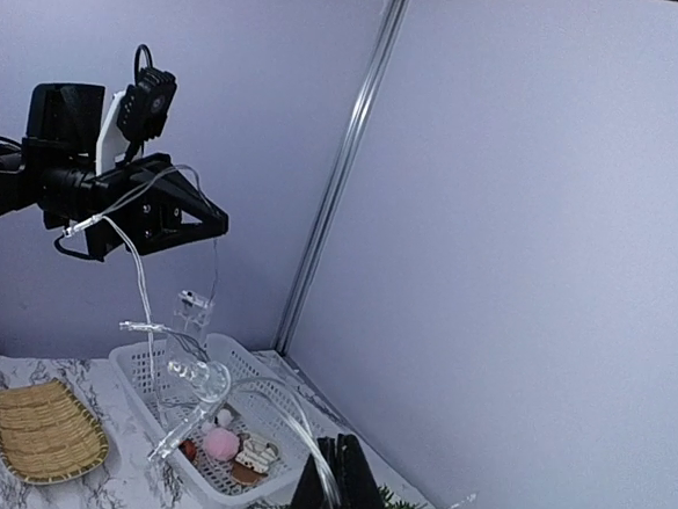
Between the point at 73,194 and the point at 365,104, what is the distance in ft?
2.33

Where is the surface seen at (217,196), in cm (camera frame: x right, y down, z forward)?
(-24.4, -11.6, 77.2)

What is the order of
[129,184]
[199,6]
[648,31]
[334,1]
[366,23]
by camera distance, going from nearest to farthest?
[129,184] < [648,31] < [199,6] < [334,1] < [366,23]

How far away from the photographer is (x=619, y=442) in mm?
424

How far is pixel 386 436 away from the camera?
743mm

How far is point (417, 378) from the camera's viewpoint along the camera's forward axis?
0.71 meters

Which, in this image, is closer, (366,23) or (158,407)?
(158,407)

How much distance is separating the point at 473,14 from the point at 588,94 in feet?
1.00

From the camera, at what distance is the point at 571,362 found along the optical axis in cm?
50.2

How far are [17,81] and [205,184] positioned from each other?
413 mm

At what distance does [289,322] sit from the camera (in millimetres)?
996

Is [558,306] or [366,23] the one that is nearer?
[558,306]

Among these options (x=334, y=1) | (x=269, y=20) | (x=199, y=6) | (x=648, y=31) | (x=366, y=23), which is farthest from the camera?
(x=366, y=23)

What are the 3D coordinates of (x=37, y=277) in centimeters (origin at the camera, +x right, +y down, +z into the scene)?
(-56.3, 4.4, 59.9)

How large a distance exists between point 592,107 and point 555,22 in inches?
6.98

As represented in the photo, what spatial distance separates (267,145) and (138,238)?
1.795 feet

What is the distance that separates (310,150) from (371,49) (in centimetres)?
28.2

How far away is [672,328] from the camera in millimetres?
396

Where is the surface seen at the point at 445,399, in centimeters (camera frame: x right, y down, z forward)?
(18.8, 25.4, 65.6)

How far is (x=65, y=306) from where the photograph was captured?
0.65m

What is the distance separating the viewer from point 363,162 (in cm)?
87.3

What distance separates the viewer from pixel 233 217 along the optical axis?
2.663ft
